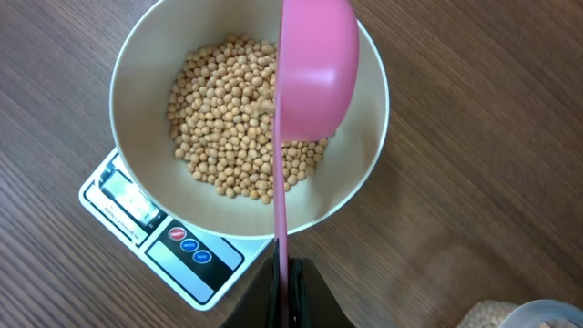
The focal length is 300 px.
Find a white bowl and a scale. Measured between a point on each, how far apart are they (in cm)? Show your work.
White bowl: at (180, 25), depth ≈ 20.1 cm
Scale: at (199, 261), depth ≈ 24.5 cm
Difference across the image ≈ 17.5 cm
Depth difference = 24.5 - 20.1 = 4.4 cm
Straight-line distance = √(difference across the image² + depth difference²) = √(17.5² + 4.4²) = 18.0 cm
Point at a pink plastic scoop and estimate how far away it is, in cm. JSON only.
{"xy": [319, 30], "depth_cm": 10.0}
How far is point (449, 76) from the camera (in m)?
0.295
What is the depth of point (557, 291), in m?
0.276
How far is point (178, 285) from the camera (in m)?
0.245
